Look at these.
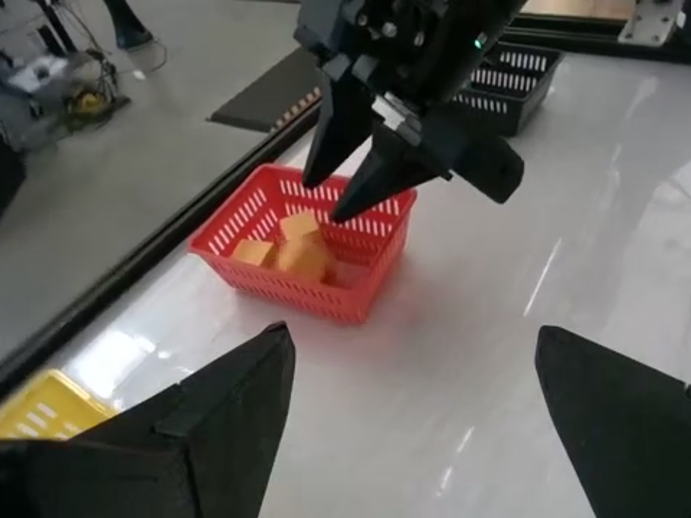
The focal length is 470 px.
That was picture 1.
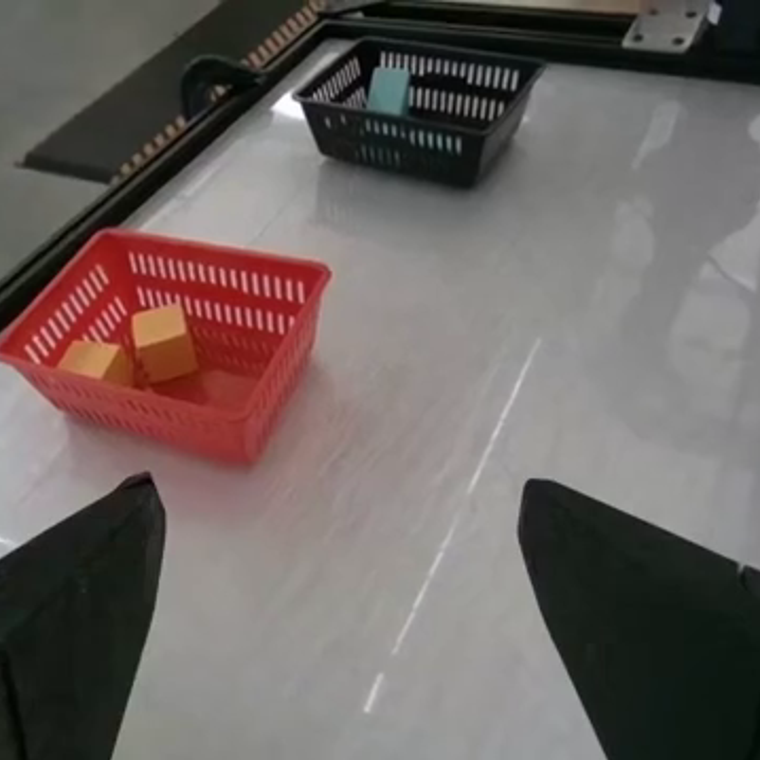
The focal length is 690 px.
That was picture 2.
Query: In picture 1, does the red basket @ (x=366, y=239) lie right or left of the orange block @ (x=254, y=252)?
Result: right
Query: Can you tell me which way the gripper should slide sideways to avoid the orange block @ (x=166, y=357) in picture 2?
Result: right
